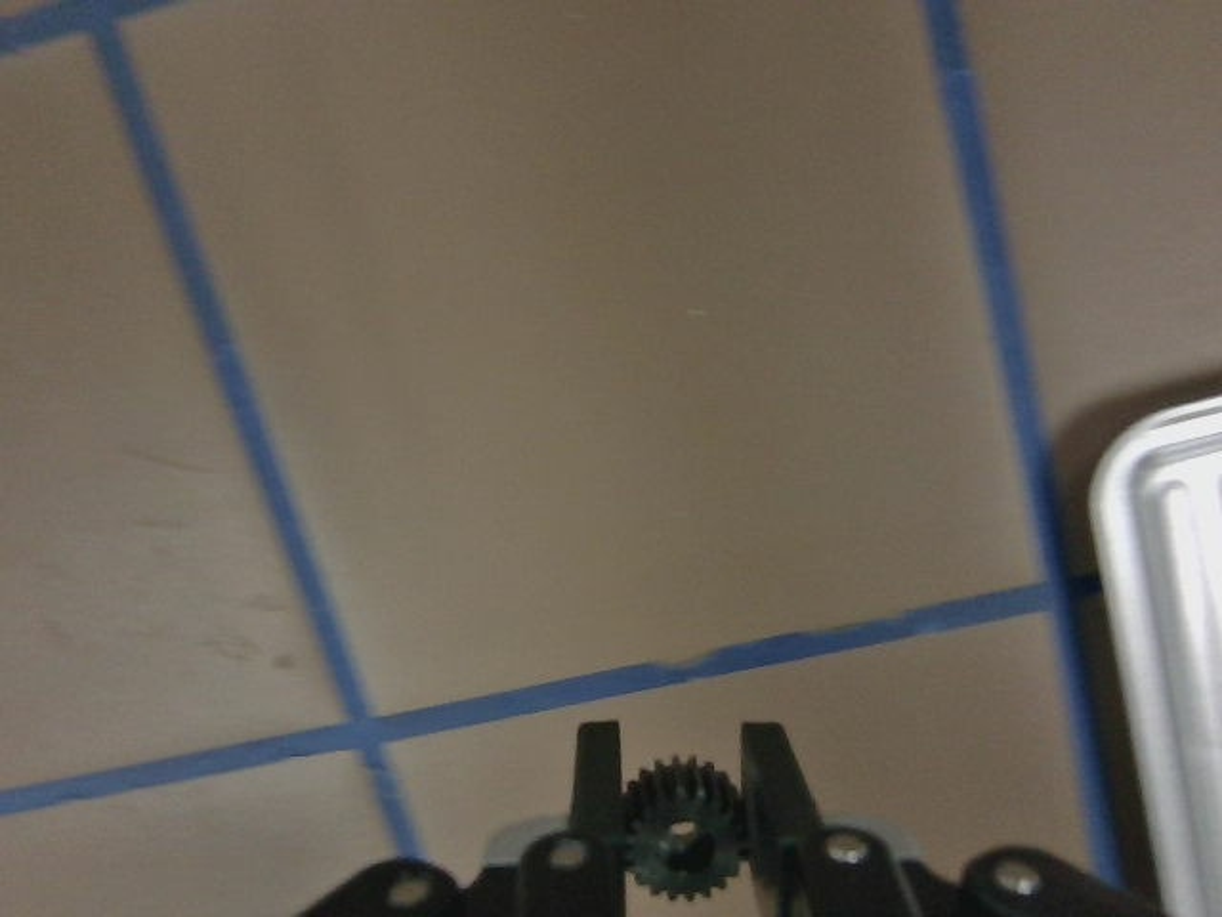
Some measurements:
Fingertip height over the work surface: 5 inches
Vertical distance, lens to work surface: 11 inches
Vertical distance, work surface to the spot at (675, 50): 0 inches
